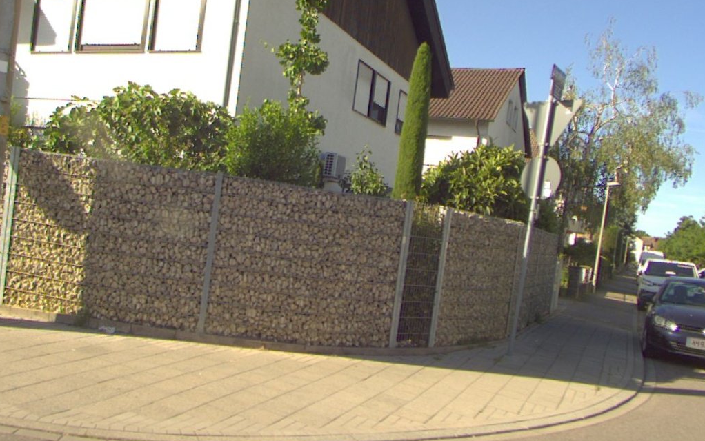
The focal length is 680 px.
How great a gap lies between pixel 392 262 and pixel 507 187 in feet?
12.7

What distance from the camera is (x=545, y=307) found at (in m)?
16.0

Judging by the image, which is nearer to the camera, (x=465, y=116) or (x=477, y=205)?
(x=477, y=205)

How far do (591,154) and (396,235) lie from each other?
29098 mm

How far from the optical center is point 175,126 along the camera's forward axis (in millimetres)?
10831

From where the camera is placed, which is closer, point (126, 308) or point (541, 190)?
point (126, 308)

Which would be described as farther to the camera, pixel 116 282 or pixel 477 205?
pixel 477 205

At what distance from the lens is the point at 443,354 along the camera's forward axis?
30.6 ft

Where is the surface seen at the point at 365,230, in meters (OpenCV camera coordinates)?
(0.14, 0.12, 8.32)

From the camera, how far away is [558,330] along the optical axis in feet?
46.3

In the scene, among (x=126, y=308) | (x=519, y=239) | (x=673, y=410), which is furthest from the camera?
(x=519, y=239)

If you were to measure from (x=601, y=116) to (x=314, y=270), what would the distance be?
29748 millimetres

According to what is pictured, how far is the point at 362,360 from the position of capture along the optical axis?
8231 mm

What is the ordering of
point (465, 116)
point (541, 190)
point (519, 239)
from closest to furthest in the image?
point (541, 190)
point (519, 239)
point (465, 116)

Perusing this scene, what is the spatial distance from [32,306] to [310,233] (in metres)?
3.39

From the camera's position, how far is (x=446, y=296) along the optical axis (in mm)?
9425

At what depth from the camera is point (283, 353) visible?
25.5 feet

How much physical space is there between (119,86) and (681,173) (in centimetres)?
3035

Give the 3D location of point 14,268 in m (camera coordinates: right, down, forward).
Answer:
(-4.04, 0.55, 7.66)

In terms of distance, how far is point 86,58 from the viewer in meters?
13.5

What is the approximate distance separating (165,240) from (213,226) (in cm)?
58

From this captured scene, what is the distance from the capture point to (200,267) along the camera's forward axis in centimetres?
762

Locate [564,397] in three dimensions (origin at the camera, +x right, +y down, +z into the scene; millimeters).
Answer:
(2377, 1944, 8171)
